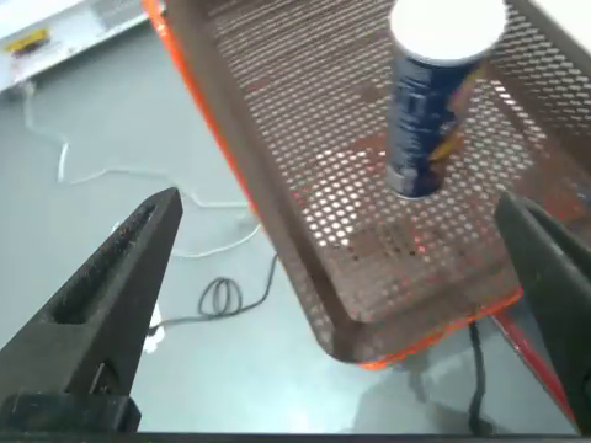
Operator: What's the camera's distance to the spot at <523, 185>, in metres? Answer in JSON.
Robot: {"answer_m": 0.437}
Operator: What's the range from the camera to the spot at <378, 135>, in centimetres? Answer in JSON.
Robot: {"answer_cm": 48.6}
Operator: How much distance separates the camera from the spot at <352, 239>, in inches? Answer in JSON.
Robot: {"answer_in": 17.7}
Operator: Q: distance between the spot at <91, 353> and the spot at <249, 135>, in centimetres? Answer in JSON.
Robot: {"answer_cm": 46.7}
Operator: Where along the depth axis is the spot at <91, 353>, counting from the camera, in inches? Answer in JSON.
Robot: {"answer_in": 3.1}
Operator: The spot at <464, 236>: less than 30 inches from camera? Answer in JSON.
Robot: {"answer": true}
